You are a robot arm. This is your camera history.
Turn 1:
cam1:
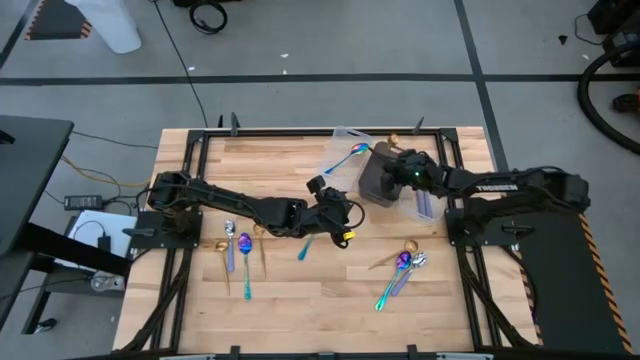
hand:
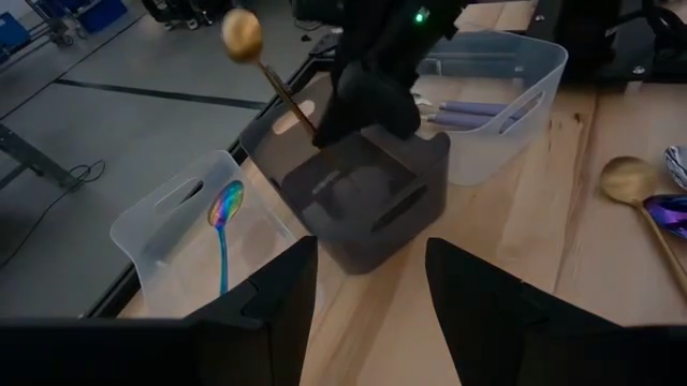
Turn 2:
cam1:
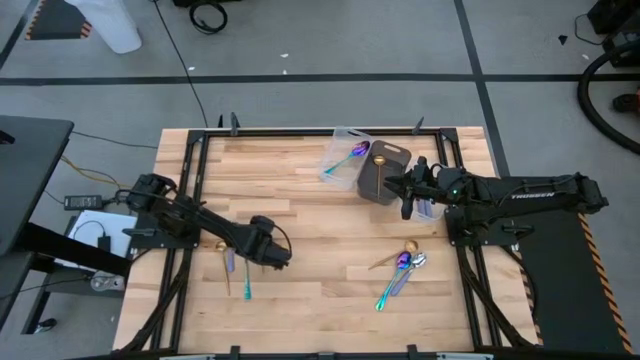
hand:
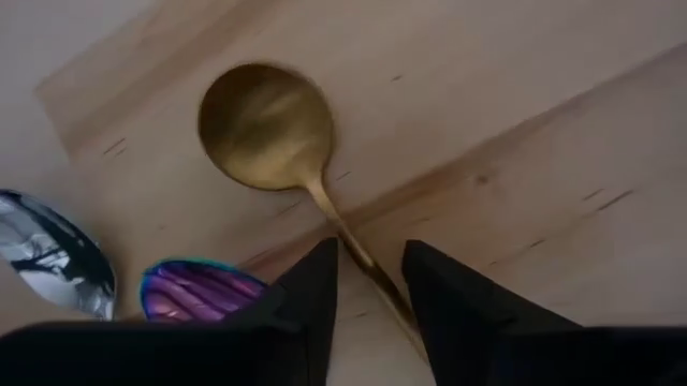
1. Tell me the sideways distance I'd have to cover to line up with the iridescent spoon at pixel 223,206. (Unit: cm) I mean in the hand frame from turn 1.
With respect to the gripper tips, the lateral displacement of the iridescent spoon at pixel 223,206 is 14.1 centimetres to the left.
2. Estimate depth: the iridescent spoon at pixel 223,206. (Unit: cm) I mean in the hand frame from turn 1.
Along the camera's viewing axis, the iridescent spoon at pixel 223,206 is 36.8 centimetres out.
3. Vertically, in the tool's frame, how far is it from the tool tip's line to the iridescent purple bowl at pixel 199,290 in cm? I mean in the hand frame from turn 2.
From the hand camera's perspective, the iridescent purple bowl at pixel 199,290 is offset from the gripper centerline by 0.5 centimetres down.
